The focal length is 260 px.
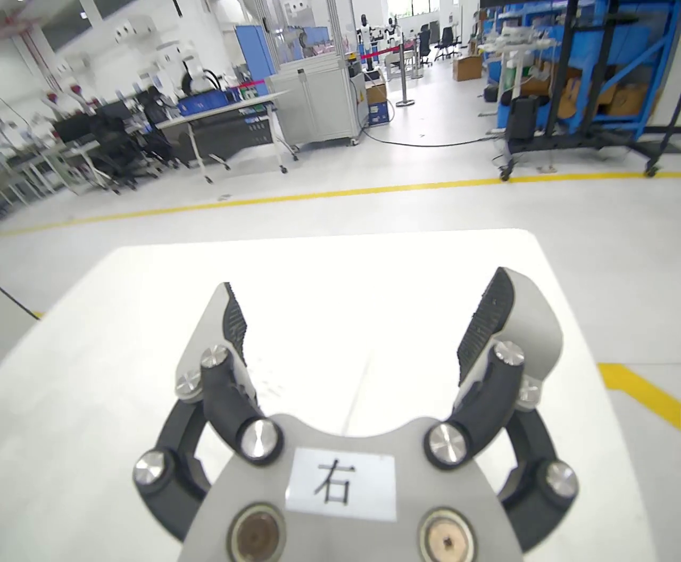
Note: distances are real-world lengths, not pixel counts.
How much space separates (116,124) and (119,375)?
5081 millimetres

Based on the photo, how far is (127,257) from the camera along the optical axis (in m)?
0.604

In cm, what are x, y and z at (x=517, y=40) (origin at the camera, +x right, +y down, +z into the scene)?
(145.2, -198.4, 207.9)

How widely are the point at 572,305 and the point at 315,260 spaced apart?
3.887 ft

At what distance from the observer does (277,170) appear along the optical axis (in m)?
2.933

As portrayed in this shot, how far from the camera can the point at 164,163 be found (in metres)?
4.268

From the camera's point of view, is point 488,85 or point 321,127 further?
point 488,85

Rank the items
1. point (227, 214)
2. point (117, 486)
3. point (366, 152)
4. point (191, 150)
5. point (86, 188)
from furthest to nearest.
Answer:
point (86, 188), point (191, 150), point (366, 152), point (227, 214), point (117, 486)

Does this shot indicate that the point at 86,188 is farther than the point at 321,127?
Yes

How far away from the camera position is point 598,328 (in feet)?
3.203

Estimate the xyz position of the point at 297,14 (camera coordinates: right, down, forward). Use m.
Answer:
(-0.589, -2.817, 2.655)

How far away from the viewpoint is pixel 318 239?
1.675ft

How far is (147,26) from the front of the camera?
4622 mm

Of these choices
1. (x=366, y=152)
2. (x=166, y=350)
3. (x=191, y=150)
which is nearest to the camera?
(x=166, y=350)

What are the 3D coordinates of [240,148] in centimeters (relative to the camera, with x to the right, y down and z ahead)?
(-129.8, -142.7, 295.6)

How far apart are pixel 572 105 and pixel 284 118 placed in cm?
290.2

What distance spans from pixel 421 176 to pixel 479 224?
82.4 cm

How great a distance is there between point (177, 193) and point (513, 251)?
12.154 feet

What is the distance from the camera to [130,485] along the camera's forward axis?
251mm

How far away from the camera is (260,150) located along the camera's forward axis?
3647 mm

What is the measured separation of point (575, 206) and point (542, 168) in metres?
0.542

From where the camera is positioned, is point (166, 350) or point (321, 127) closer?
point (166, 350)

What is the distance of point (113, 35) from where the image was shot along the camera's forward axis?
4.406 meters
